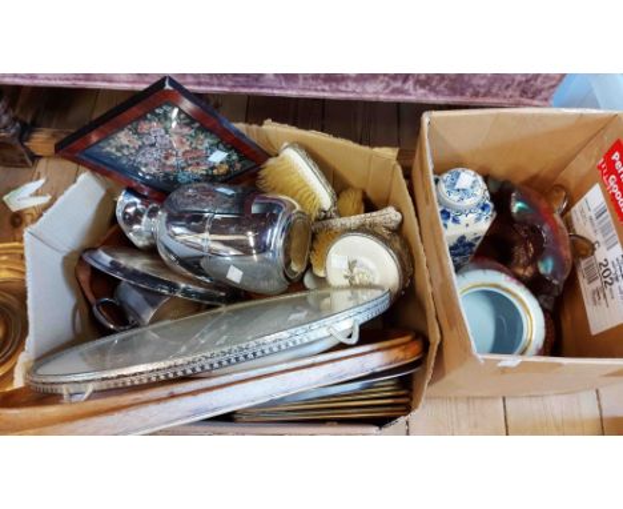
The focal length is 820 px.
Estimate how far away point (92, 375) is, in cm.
90.5
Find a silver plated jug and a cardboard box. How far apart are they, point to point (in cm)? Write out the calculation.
Silver plated jug: pixel (222, 235), depth ≈ 100.9 cm
Cardboard box: pixel (96, 217), depth ≈ 112.9 cm
Offset in the image plane ≈ 18.8 cm
Depth offset = 112.9 - 100.9 = 12.0 cm
Straight-line distance = √(offset in the image plane² + depth offset²) = √(18.8² + 12.0²) = 22.3 cm
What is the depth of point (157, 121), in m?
1.012
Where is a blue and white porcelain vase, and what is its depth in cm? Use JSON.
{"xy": [463, 212], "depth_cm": 99.8}
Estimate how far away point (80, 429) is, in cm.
84.5
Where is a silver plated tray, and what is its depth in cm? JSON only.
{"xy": [210, 340], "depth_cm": 92.7}
